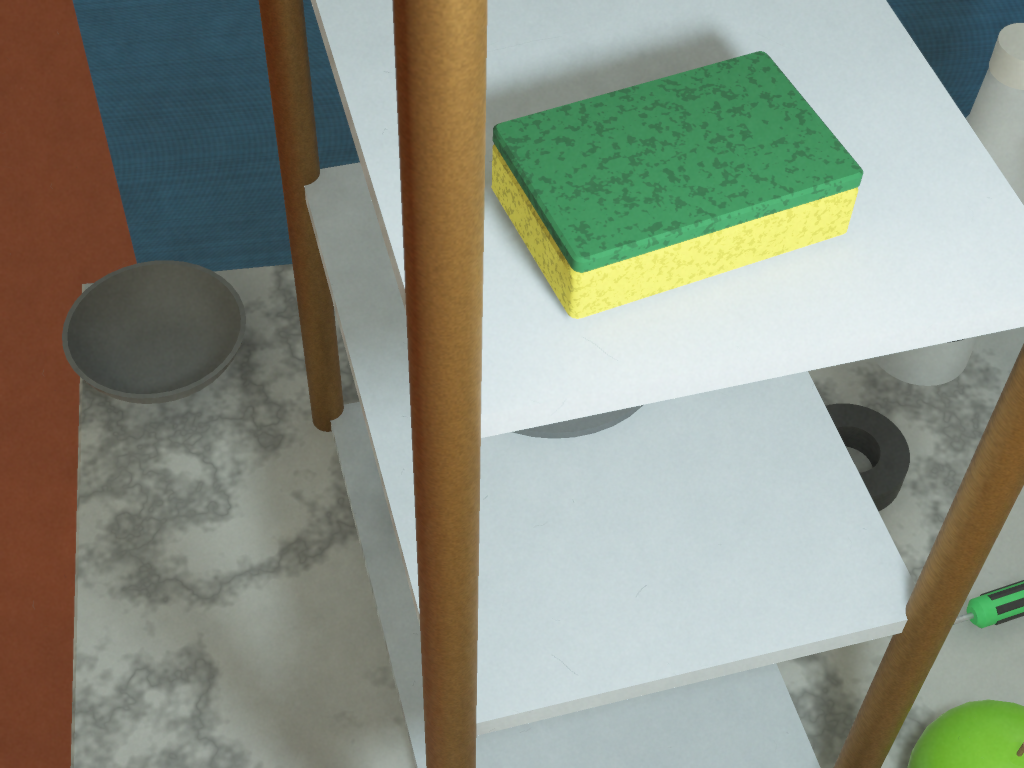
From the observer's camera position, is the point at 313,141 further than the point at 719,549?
Yes

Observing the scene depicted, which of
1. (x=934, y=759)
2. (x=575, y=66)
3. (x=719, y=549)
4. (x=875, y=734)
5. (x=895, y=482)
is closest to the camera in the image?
(x=575, y=66)

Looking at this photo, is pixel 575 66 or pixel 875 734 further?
pixel 875 734

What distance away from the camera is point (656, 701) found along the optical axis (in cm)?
76.1

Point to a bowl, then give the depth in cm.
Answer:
[154, 331], 91.0 cm

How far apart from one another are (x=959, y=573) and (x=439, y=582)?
0.665ft

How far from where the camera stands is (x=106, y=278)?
2.955ft

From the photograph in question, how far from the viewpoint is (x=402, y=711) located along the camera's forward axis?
761 mm

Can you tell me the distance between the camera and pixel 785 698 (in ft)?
2.51

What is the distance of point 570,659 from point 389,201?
20.2 cm

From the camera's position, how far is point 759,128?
442 millimetres

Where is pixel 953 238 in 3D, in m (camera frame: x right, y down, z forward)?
(0.131, -0.043, 0.453)

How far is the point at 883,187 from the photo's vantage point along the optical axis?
466mm

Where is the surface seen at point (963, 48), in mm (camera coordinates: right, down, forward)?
(375, -279, 1270)

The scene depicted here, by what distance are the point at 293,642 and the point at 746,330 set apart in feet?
1.40

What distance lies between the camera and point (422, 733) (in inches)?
29.42

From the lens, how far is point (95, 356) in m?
0.89

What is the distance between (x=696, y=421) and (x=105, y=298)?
418mm
